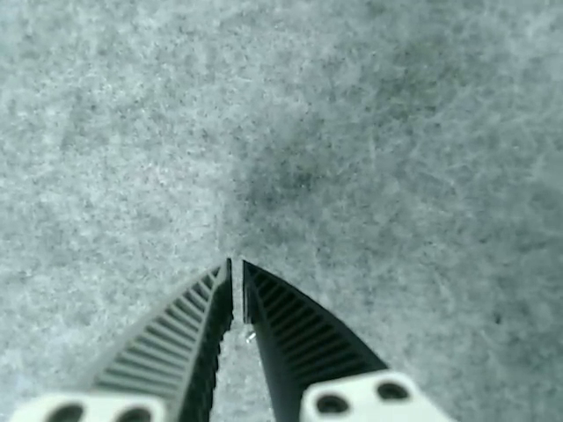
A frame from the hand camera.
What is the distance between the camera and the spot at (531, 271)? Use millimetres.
131mm
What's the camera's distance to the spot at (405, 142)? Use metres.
0.124m
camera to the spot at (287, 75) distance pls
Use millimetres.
122mm
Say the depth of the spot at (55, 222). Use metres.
0.137m
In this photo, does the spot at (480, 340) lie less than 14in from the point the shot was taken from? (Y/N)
Y
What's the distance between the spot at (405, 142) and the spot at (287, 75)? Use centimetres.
4.2cm
